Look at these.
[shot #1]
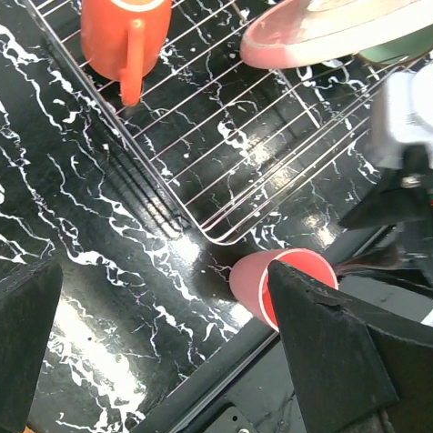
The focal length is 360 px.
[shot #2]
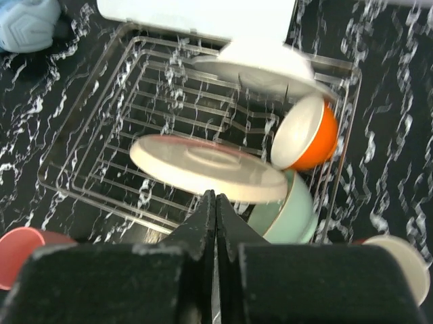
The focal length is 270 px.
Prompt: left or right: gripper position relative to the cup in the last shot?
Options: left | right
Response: right

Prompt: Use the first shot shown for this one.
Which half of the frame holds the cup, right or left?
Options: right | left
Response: left

